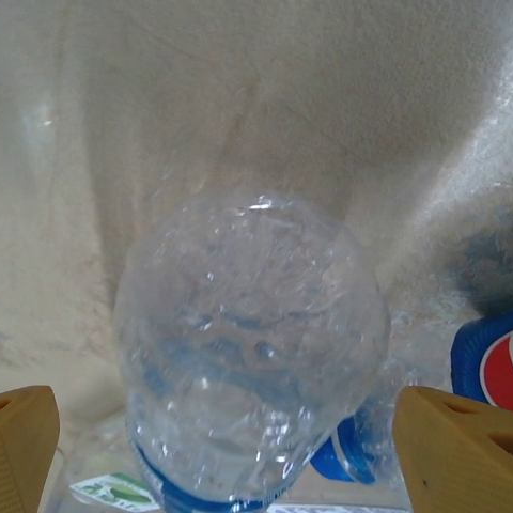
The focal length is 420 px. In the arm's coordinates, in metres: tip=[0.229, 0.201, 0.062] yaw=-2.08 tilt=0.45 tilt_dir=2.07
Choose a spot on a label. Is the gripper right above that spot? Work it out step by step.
Label: pixel (117, 491)
Spot straight below the gripper: (266, 257)
Error right in the image ≈ -0.073 m
Error up in the image ≈ -0.201 m
Image right, in the arm's axes = (cos(yaw), sin(yaw)) = (cos(-2.08), sin(-2.08)) = (-0.487, -0.873)
Image up, in the arm's axes = (-sin(yaw), cos(yaw)) = (0.873, -0.487)
Move = error right * image right + error up * image up = -0.073 * (-0.487, -0.873) + (-0.201) * (0.873, -0.487) = (-0.140, 0.162) m
Target = tip + move = (0.229, 0.201) + (-0.140, 0.162) = (0.089, 0.363) m
Length of the move = sqrt((-0.140)^2 + 0.162^2) = 0.214 m
Lined up (within 0.02 m)? 0.214 >= 0.02, so no
